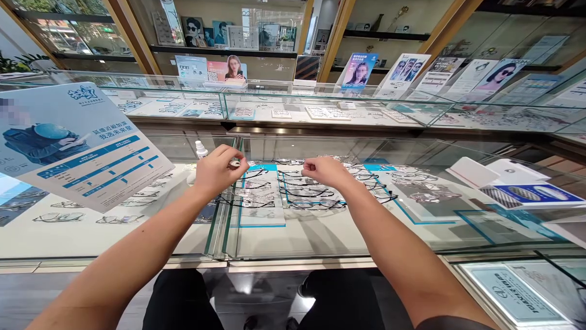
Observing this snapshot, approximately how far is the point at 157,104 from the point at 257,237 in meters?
1.74

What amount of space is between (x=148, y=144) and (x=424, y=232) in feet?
3.27

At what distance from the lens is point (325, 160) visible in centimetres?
36.5

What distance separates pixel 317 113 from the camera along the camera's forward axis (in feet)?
4.78

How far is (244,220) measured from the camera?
483 millimetres

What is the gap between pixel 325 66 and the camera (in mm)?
1870

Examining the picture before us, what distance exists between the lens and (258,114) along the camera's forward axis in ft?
4.27

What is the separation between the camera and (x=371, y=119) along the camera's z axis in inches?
61.08

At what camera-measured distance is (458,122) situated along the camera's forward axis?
179.5cm

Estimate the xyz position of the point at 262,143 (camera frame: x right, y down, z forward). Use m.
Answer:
(-0.321, -0.291, 1.534)

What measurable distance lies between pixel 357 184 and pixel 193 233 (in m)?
0.53

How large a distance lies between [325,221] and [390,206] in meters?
0.32

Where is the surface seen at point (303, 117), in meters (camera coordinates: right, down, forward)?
(0.079, -0.551, 1.368)

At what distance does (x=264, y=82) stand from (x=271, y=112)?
2.524 ft

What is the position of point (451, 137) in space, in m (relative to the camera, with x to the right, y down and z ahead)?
(1.699, -0.396, 2.013)

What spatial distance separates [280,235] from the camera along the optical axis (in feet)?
1.66

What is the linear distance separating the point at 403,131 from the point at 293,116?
1.14 meters

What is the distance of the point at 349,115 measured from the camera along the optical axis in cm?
151.4
